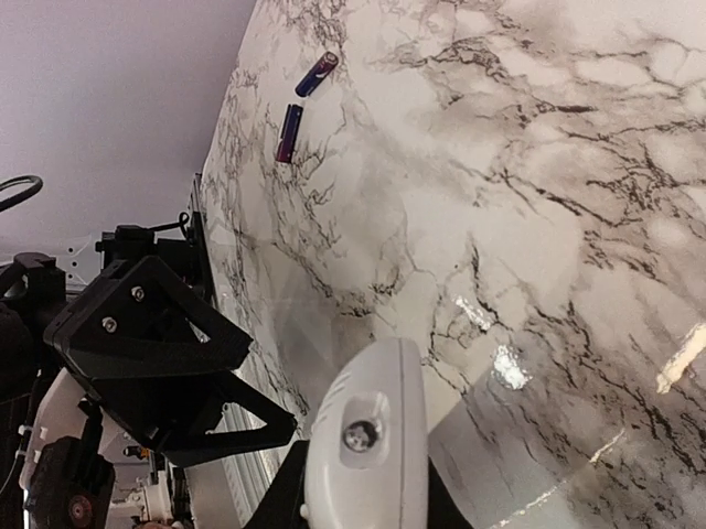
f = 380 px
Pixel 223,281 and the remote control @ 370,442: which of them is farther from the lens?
It's pixel 223,281.
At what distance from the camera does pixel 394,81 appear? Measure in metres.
The camera is 0.167 metres from pixel 394,81.
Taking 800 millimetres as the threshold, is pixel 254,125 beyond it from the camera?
nope
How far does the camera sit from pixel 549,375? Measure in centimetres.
Close to 9.4 centimetres.
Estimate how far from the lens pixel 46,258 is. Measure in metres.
Around 0.242 metres.
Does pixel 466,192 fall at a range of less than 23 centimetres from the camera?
yep
